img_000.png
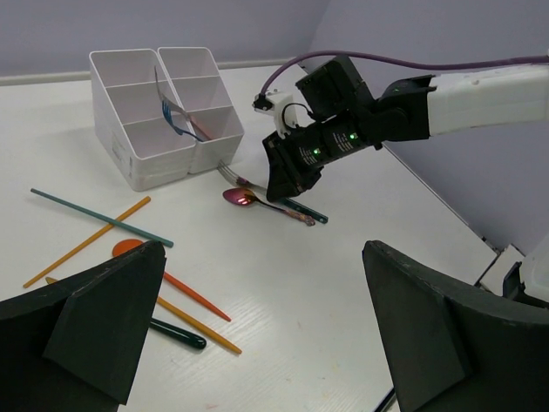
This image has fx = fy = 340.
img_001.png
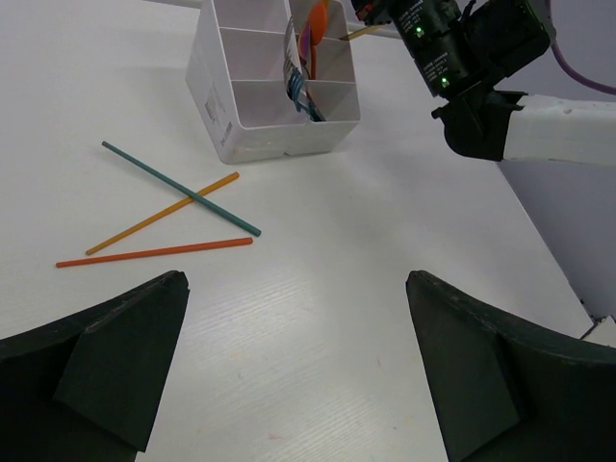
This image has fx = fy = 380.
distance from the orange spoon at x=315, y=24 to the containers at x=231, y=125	14.5 cm
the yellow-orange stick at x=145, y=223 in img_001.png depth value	37.8 cm
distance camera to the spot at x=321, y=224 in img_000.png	59.0 cm
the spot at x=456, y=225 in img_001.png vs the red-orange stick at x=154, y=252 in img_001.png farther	the spot at x=456, y=225 in img_001.png
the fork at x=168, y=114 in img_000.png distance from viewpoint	41.5 cm
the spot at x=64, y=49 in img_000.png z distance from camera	59.3 cm
